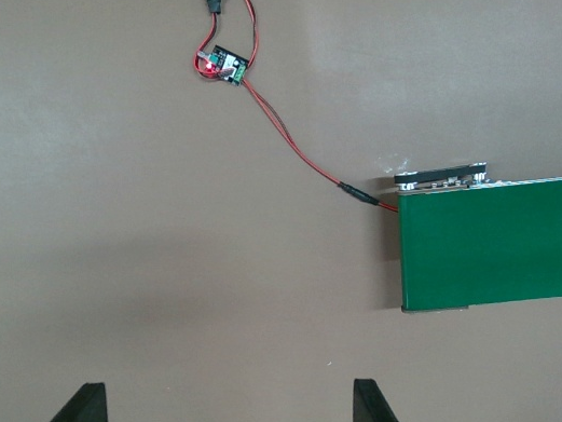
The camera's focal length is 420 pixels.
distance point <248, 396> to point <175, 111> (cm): 43
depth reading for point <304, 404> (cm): 63
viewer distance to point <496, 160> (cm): 58
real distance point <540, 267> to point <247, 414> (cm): 46
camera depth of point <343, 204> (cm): 58
